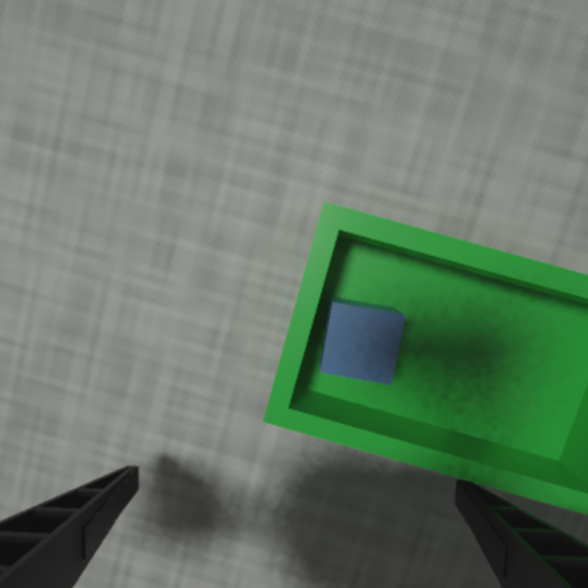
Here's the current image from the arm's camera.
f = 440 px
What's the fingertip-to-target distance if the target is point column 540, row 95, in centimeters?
15.5
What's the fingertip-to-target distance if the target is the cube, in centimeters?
5.7
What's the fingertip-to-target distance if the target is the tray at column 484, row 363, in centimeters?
7.9
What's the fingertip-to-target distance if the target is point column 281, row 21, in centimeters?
15.7
